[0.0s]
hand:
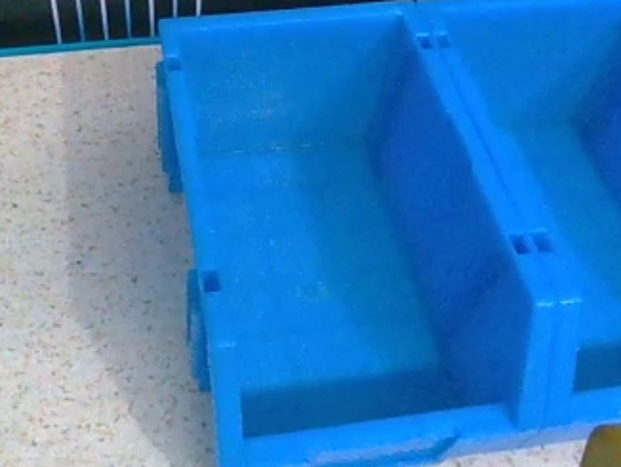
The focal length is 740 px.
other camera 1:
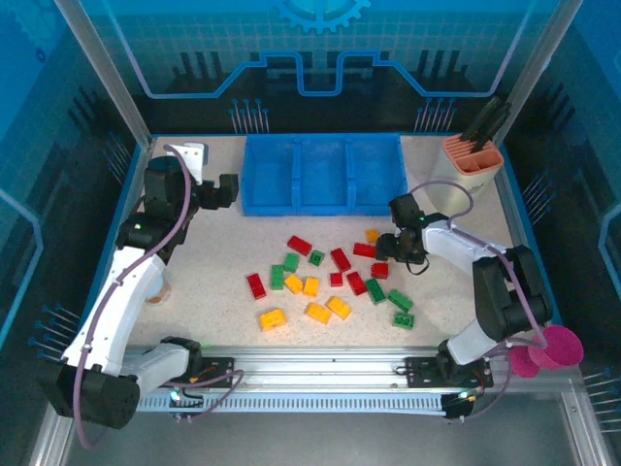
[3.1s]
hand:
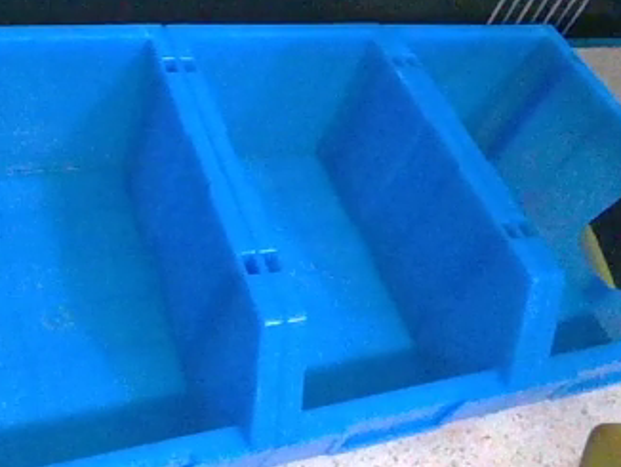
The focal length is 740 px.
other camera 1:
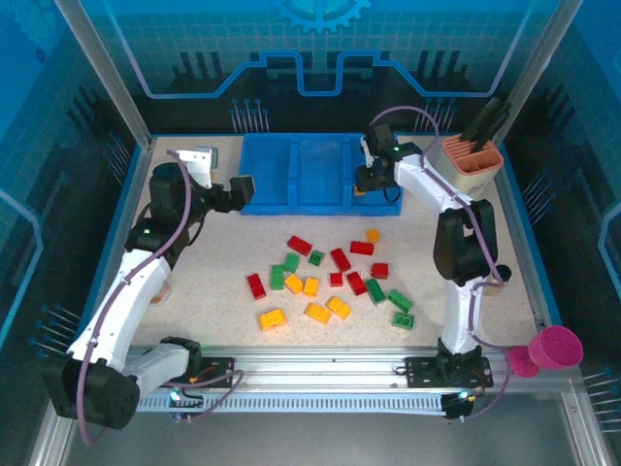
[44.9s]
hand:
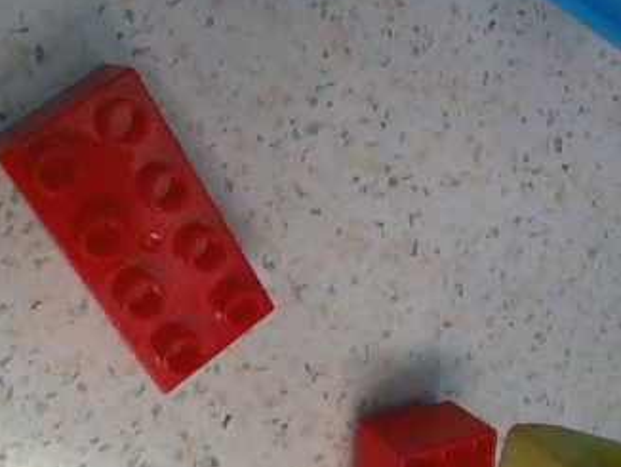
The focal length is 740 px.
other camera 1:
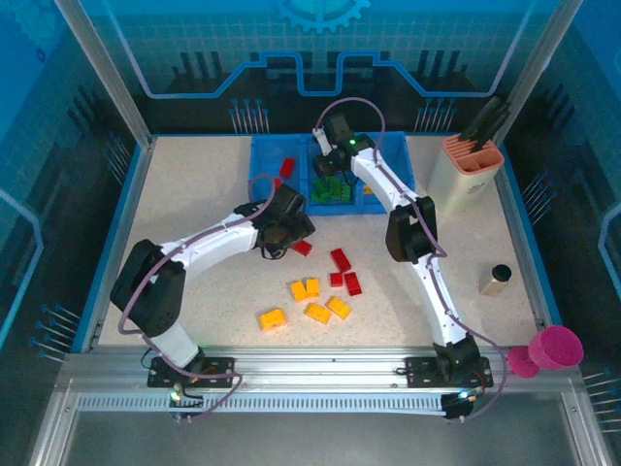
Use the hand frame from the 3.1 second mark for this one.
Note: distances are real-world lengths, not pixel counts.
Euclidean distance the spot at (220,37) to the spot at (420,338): 23 centimeters
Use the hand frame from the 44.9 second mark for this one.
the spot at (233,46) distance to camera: 17 centimeters
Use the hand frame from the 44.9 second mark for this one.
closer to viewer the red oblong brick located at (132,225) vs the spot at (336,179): The red oblong brick located at (132,225)
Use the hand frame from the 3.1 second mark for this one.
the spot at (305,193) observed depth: 54 centimeters
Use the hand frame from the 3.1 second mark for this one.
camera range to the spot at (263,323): 32 centimeters
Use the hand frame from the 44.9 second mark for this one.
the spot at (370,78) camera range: 19 centimeters
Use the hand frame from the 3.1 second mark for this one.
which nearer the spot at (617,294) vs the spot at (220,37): The spot at (220,37)
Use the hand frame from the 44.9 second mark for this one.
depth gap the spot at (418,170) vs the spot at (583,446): 12 centimeters
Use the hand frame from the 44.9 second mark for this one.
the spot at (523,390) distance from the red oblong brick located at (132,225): 15 centimeters
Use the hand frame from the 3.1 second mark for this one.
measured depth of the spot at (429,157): 46 centimeters
